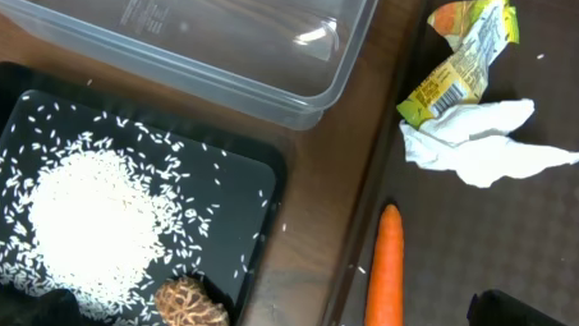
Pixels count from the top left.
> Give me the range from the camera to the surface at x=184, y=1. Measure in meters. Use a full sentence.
In this image, the depth of the surface at x=184, y=1 is roughly 0.390 m.
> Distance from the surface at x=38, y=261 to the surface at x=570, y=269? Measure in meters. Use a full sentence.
The surface at x=570, y=269 and the surface at x=38, y=261 are 0.440 m apart.
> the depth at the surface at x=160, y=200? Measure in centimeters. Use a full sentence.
From the viewpoint of this photo, the surface at x=160, y=200 is 35.1 cm away.
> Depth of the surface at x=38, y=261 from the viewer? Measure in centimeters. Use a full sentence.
The range from the camera to the surface at x=38, y=261 is 34.1 cm.
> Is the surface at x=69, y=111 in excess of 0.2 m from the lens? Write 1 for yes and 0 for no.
1
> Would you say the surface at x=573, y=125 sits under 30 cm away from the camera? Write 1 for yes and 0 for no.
0
